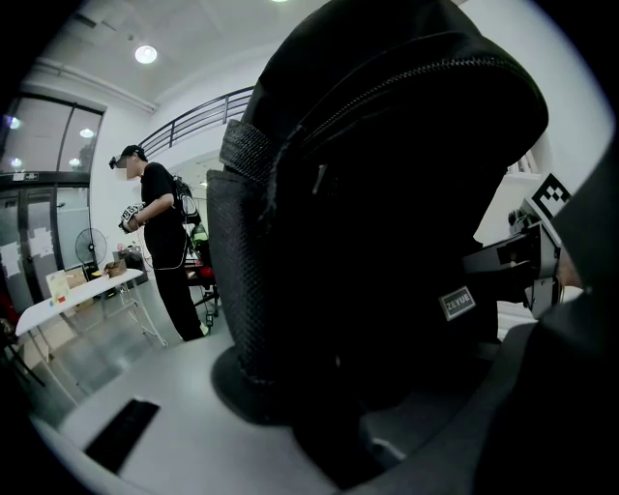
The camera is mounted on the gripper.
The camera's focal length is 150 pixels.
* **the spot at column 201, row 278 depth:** 1.3m
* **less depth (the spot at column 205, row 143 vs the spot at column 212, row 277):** The spot at column 212, row 277
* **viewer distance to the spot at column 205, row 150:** 1.9m
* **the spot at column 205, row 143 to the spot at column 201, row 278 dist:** 2.3m
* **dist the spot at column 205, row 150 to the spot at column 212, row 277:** 2.2m
